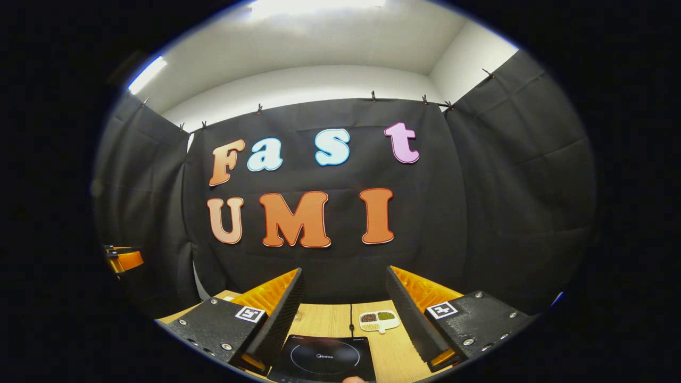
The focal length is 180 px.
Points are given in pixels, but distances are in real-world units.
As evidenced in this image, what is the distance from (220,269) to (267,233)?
46.1cm

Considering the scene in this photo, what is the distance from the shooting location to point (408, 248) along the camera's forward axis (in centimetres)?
77.9

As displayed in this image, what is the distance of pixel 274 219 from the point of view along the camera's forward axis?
817 mm

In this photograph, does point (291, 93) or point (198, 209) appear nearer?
point (198, 209)

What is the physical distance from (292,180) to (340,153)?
0.956 ft

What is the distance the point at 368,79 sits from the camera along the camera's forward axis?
1093 mm

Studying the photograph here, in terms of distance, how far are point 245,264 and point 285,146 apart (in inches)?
31.12

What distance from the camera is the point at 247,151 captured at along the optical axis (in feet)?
2.800

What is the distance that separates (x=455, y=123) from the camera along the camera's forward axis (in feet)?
2.747

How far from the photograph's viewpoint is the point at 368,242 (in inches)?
31.28

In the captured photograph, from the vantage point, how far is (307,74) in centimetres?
113.0

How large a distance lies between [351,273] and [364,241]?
7.92 inches

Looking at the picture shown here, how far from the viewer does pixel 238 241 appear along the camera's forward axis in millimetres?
785

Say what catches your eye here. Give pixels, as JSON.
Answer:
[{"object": "induction cooktop", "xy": [322, 359]}, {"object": "thin cord", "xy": [351, 325]}]

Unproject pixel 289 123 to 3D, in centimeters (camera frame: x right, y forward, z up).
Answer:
(-31.0, 89.9, 48.6)

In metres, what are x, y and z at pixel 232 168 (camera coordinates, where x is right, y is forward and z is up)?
(-0.637, 0.835, 0.174)

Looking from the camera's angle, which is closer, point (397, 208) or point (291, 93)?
point (397, 208)
